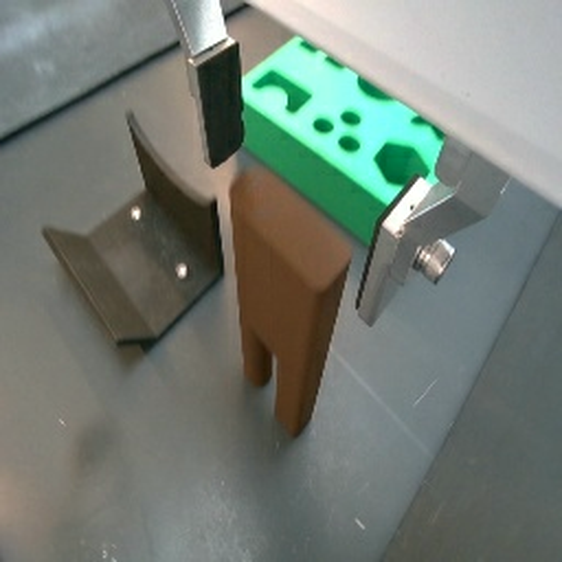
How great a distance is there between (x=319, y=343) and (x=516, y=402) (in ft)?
0.554

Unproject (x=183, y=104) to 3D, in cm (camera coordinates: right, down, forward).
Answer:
(-11.8, -17.1, 44.0)

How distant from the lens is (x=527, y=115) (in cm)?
6.1

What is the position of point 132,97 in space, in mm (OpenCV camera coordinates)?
(-185, -180, 444)

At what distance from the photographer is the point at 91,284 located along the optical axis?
0.918ft

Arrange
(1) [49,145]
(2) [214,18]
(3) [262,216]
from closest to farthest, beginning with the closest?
(2) [214,18], (3) [262,216], (1) [49,145]

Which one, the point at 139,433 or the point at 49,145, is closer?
the point at 139,433

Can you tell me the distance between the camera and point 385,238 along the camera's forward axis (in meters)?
0.110

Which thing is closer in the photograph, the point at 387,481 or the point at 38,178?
the point at 387,481

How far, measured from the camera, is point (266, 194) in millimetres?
160

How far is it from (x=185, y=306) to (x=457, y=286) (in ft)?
0.833

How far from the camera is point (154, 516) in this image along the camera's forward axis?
9.22 inches

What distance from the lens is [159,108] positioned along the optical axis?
43.5 centimetres

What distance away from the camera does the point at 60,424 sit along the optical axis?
260 millimetres

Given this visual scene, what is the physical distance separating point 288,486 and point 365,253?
0.591 feet

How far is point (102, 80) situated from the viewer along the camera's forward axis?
0.446m

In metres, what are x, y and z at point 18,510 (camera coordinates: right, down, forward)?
(-0.176, 0.119, 0.234)

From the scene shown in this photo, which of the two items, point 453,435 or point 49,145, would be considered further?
point 49,145

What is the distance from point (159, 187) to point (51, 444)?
184 millimetres

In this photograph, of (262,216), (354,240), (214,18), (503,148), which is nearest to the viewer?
(503,148)

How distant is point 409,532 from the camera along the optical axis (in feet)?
0.725

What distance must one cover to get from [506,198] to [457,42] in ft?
1.265

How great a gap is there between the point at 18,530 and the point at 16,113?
1.150ft
